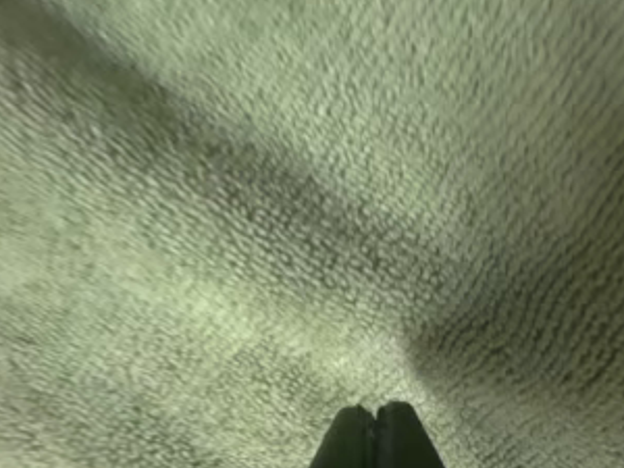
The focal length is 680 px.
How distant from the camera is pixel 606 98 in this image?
3.79 inches

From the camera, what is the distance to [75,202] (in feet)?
0.397

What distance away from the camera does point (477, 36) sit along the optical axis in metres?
0.099

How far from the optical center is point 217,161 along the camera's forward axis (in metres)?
0.113

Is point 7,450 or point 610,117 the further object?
point 7,450

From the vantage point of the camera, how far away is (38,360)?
0.132 meters

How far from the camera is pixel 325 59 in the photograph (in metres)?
0.105

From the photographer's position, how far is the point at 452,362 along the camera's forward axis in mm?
109

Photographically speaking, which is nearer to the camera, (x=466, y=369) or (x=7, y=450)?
(x=466, y=369)

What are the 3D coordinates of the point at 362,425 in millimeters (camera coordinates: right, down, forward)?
(7, 24, 85)

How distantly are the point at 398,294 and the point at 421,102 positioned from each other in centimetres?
3.1

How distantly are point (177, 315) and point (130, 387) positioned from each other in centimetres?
1.8

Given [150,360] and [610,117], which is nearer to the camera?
[610,117]

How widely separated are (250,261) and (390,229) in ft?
0.079

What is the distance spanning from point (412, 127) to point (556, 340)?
40 millimetres

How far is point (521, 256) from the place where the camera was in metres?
0.103

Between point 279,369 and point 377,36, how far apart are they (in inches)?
2.29

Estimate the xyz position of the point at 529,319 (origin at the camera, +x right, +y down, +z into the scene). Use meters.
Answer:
(0.034, 0.013, 0.105)

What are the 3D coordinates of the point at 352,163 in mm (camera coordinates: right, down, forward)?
(7, -11, 107)

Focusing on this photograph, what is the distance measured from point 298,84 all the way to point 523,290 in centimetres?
4.8

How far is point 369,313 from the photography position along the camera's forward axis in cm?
11.1
